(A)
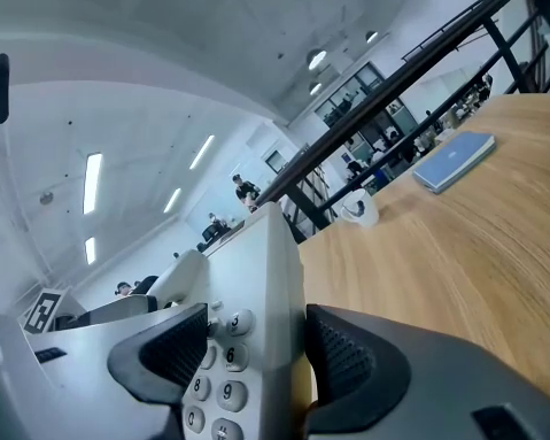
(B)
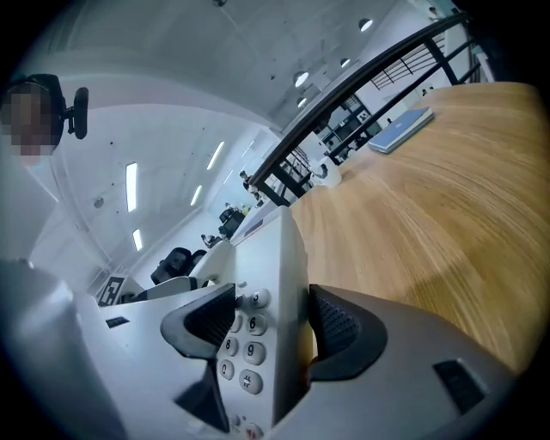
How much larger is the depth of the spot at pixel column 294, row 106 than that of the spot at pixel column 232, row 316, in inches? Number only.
165.4
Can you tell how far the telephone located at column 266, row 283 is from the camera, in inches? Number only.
3.6
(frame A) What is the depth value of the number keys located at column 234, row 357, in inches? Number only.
2.9
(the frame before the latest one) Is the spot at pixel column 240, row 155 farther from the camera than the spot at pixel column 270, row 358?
Yes.
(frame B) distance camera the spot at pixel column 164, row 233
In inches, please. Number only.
166.3
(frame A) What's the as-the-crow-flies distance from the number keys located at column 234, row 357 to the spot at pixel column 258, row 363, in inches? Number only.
0.7
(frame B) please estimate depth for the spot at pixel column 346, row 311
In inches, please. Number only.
2.0
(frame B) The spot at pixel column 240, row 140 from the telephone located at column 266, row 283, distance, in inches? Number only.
217.6
